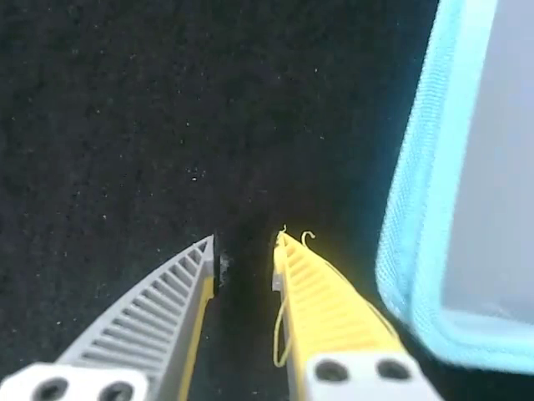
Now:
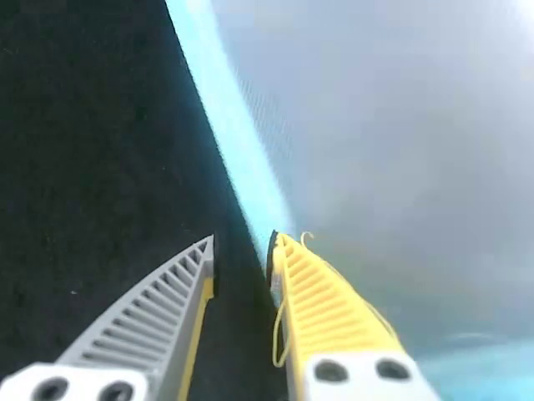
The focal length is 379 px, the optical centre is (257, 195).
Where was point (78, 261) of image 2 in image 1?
[198, 146]
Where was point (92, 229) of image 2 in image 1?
[218, 115]
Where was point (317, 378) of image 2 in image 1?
on the gripper
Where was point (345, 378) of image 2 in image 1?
on the gripper
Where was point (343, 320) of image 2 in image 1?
on the gripper
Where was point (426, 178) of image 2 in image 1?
out of view
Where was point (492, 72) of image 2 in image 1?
out of view
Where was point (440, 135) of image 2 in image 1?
out of view
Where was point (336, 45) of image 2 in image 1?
out of view
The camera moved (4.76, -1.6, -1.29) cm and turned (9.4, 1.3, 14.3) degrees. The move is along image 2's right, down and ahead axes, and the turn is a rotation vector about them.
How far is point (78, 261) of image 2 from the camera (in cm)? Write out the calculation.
In image 1: (198, 146)
Lens distortion: small
Without the rotation = (198, 146) rotated by (-9.4, -1.3, -14.3) degrees = (187, 225)
Parallax in x = 187 - 78 = 109 px
Pixels from centre = 187 - 257 = -70 px
Depth = (focal length * move right - pixels from centre * move ahead) / parallax = (379 * 4.76 - (-70) * (-1.29)) / 109 = (1804.04 - 90.3) / 109 = 1713.74 / 109 = 15.7 cm
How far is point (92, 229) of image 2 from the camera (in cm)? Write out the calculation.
In image 1: (218, 115)
Lens distortion: small
Without the rotation = (218, 115) rotated by (-9.4, -1.3, -14.3) degrees = (200, 190)
Parallax in x = 200 - 92 = 108 px
Pixels from centre = 200 - 257 = -57 px
Depth = (focal length * move right - pixels from centre * move ahead) / parallax = (379 * 4.76 - (-57) * (-1.29)) / 108 = (1804.04 - 73.53) / 108 = 1730.51 / 108 = 16.0 cm
